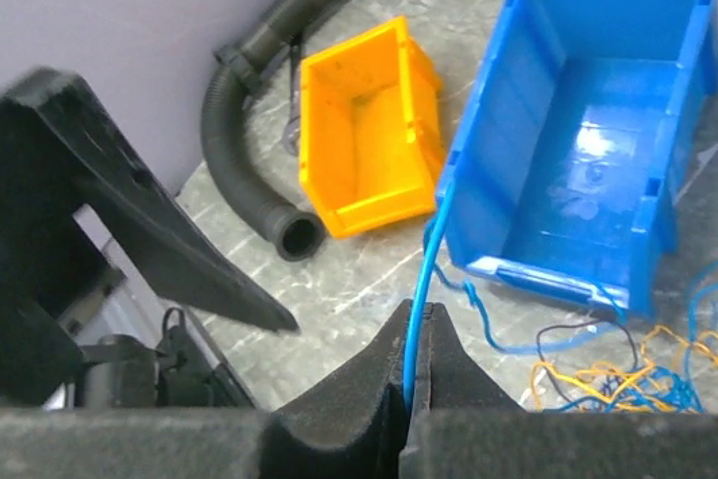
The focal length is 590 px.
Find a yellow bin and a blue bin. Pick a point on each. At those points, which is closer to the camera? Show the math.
Yellow bin: at (373, 153), depth ~ 60.9 cm
Blue bin: at (599, 72), depth ~ 51.8 cm
Compare the depths: 51.8 < 60.9
Closer: blue bin
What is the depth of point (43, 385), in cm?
21.6
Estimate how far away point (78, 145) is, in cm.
19.8
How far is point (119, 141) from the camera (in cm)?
20.9
